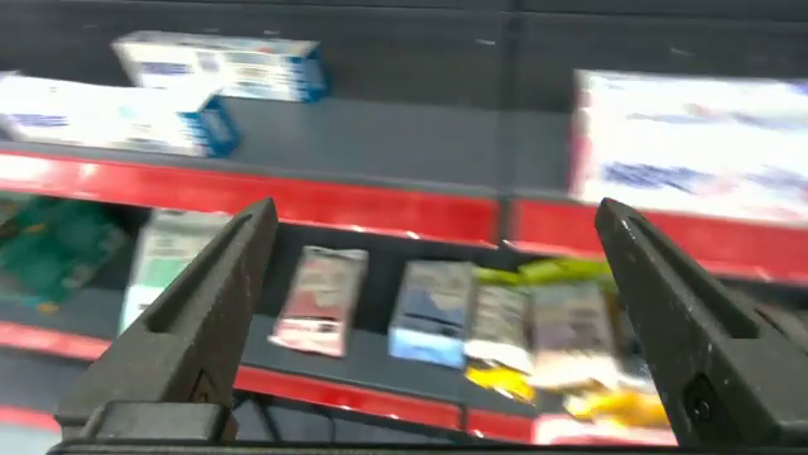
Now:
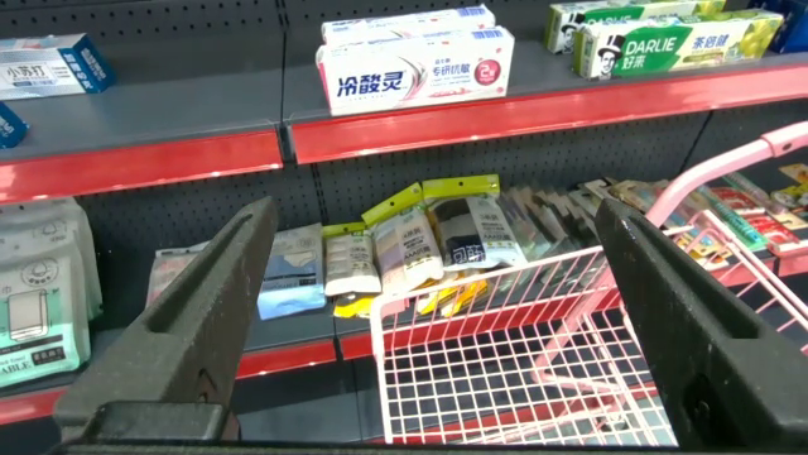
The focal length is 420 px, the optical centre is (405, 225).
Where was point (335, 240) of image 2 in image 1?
[486, 289]
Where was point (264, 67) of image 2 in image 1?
[482, 106]
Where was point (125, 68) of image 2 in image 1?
[340, 79]
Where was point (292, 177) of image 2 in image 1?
hidden
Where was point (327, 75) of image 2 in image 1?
[593, 153]
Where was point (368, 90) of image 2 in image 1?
[639, 183]
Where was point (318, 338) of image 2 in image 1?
[445, 398]
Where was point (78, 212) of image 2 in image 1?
hidden
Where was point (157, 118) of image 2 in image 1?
[365, 152]
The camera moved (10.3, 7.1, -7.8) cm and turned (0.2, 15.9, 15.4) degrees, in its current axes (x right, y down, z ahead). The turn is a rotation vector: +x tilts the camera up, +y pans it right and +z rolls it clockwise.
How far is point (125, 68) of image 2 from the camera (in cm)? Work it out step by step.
Same point in image 1: (340, 79)
Lens distortion: small
With the camera's turn undone = (340, 79) rotated by (-0.2, -15.9, -15.4) degrees = (172, 107)
Shift in x = 172 − 125 = 47 px
Pixels from centre = 172 − 405 = -233 px
Depth = (focal length × move right − pixels from centre × move ahead) ÷ shift = (420 × 10.3 − (-233) × (-7.8)) ÷ 47 = (4326 − 1817.4) ÷ 47 = 2508.6 ÷ 47 = 53.4 cm
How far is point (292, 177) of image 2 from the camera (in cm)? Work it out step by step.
Same point in image 1: hidden, so can't triangulate
Depth by eye ≈ 81.3 cm
